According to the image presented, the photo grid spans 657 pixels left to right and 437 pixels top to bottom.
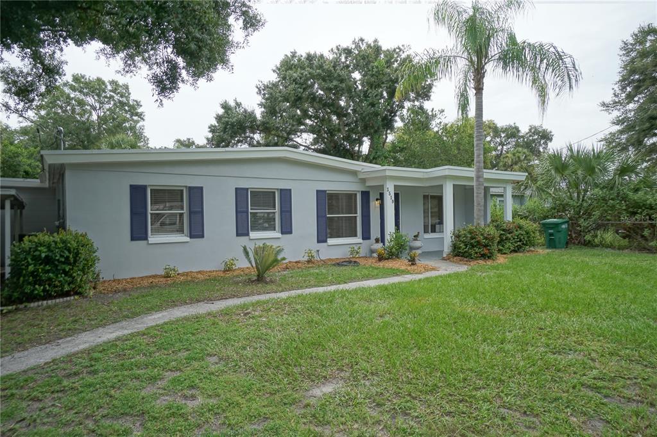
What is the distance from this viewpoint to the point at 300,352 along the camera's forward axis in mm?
4250

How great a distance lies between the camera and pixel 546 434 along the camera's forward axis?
290 cm

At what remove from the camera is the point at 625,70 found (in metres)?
20.5

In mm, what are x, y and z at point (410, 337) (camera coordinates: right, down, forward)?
(964, 1392, 4578)

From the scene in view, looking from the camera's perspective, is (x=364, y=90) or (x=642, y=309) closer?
(x=642, y=309)

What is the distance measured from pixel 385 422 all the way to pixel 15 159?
860 inches

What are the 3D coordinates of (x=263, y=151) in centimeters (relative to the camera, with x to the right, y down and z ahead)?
(-176, -182, 1060)

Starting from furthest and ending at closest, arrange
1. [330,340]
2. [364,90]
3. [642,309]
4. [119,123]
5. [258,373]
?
[119,123]
[364,90]
[642,309]
[330,340]
[258,373]

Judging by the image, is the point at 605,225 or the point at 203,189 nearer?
the point at 203,189

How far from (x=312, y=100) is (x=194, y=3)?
54.8 feet

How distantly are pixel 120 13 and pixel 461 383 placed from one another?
577 centimetres

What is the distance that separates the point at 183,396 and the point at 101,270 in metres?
6.45

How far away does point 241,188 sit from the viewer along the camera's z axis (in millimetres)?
10500

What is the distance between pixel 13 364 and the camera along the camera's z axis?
420 centimetres

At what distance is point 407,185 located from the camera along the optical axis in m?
12.7

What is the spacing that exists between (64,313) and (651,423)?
23.8ft

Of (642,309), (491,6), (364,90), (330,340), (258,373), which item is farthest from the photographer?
(364,90)

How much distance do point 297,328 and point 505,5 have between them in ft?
38.4

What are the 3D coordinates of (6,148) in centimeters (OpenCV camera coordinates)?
(-1458, -315, 1773)

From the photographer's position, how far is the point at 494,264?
32.7 feet

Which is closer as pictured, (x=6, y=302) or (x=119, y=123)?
(x=6, y=302)

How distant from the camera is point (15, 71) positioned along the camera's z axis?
7.03m

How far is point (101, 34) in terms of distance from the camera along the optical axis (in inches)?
244
